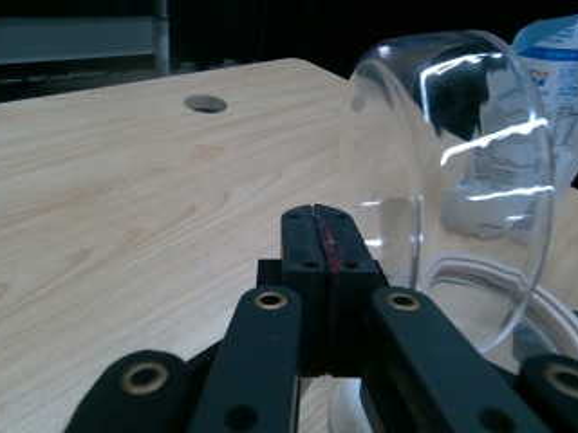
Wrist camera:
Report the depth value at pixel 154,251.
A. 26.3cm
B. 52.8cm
A

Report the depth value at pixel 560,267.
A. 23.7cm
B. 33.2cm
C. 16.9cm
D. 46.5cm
B

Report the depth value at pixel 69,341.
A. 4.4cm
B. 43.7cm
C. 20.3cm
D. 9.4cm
C

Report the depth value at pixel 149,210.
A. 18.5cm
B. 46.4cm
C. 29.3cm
C

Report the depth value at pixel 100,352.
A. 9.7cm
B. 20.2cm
B

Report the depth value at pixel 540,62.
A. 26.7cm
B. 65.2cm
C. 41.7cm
A

